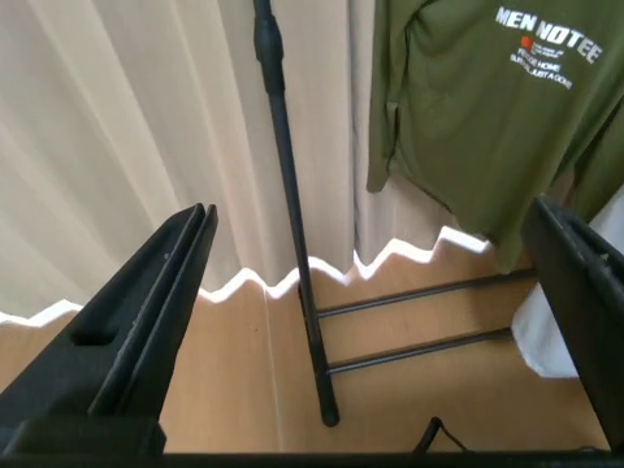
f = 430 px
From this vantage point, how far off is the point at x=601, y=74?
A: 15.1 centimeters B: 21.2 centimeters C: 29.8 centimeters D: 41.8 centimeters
D: 41.8 centimeters
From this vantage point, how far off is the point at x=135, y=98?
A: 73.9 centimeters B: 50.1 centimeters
A: 73.9 centimeters
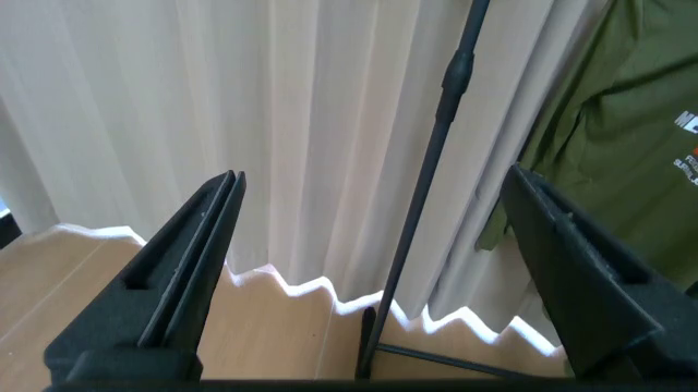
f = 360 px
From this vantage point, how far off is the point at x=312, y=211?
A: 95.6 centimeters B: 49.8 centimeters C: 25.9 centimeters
A: 95.6 centimeters
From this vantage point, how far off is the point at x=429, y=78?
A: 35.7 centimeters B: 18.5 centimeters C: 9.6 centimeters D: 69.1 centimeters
D: 69.1 centimeters
